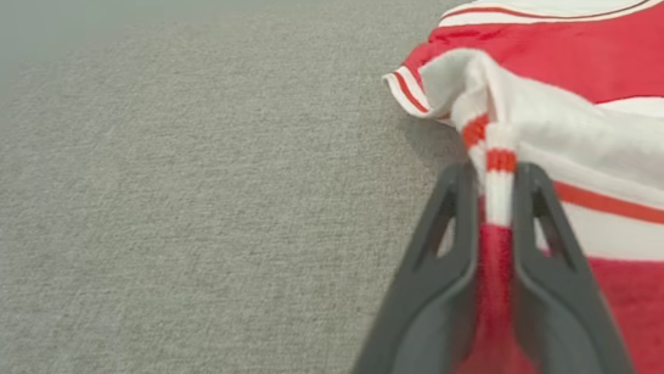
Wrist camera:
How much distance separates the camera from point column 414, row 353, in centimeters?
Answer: 7.0 centimeters
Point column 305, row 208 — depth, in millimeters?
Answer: 234 millimeters
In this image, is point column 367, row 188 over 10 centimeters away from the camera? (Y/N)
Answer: Y
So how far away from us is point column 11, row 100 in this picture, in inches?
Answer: 15.0 inches
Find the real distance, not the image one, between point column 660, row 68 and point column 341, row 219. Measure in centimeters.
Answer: 15.2 centimeters
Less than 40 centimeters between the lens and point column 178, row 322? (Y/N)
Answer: Y
